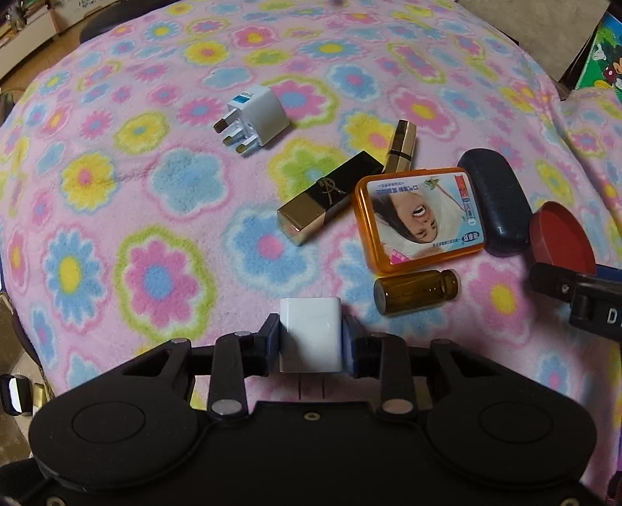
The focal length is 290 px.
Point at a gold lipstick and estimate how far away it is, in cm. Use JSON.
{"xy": [402, 146], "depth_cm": 19.3}
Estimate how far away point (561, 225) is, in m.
0.156
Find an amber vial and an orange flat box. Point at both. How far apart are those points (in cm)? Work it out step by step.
Amber vial: at (416, 292), depth ≈ 15.6 cm
Orange flat box: at (420, 218), depth ≈ 15.9 cm
Offset across the image ≈ 4.2 cm
Depth offset = 15.9 − 15.6 = 0.3 cm
Straight-line distance = √(offset across the image² + depth offset²) = √(4.2² + 0.3²) = 4.2 cm
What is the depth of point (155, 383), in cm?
6.4
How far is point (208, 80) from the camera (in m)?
0.235
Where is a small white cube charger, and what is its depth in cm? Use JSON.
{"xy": [310, 331], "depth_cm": 13.5}
